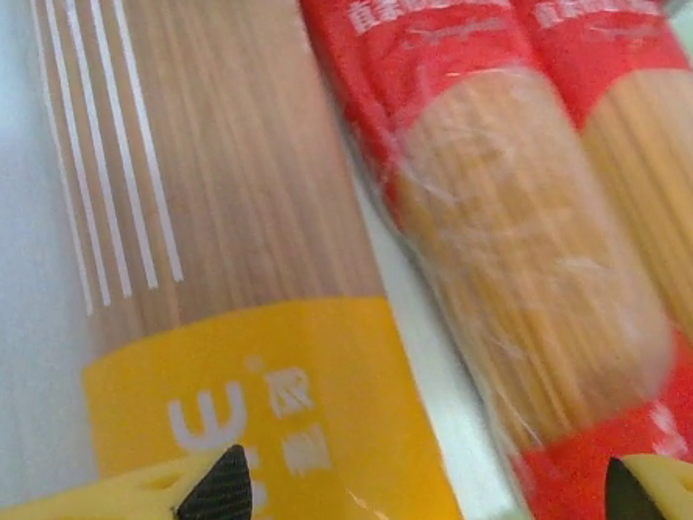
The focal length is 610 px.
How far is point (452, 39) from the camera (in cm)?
20.3
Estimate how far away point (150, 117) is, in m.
0.156
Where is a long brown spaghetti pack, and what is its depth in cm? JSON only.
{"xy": [586, 372], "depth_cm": 16.2}
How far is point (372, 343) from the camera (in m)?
0.156
